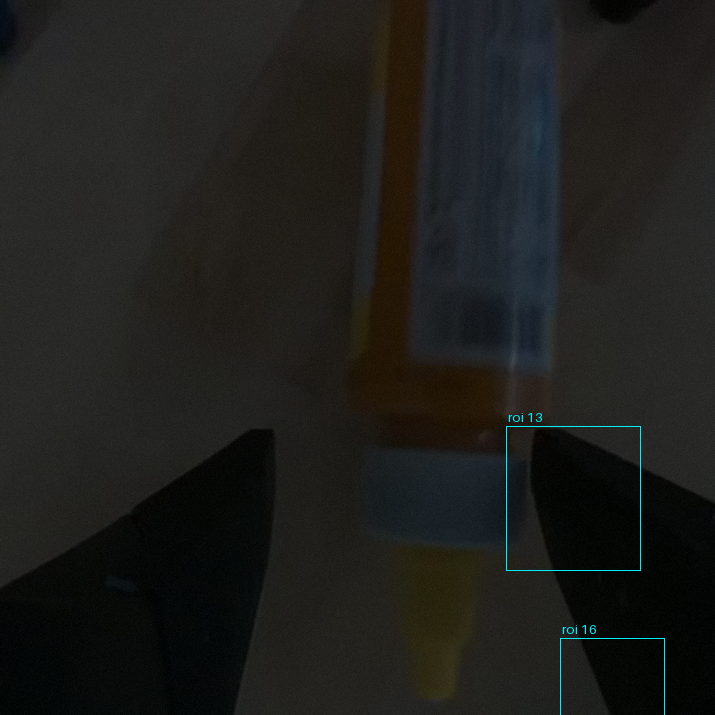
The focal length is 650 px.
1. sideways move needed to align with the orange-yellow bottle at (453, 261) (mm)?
4 mm to the right to line up with the orange-yellow bottle at (453, 261).
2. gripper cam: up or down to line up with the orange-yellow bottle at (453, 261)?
Should be up.
